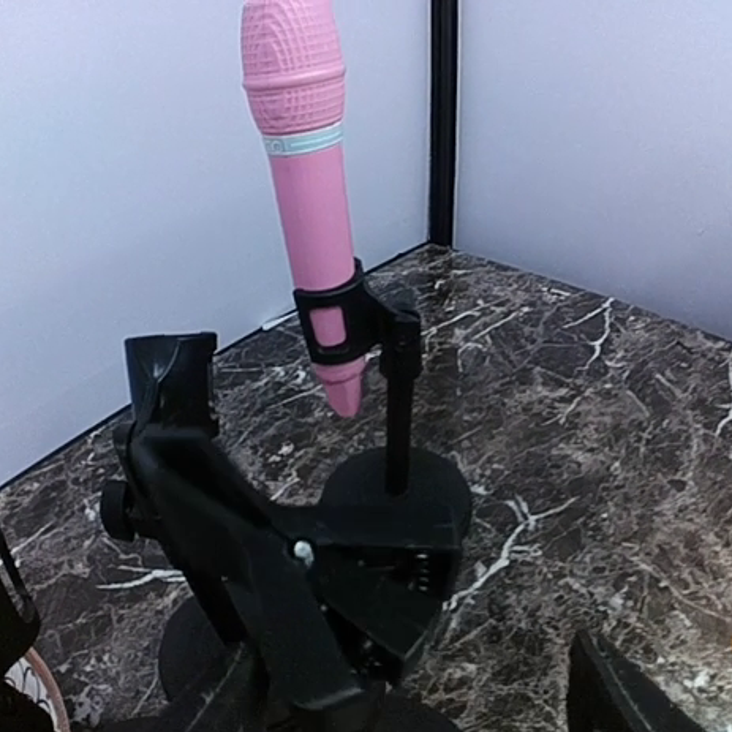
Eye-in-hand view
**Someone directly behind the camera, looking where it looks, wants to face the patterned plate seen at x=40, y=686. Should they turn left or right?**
left

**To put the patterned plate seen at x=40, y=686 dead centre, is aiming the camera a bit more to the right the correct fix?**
no

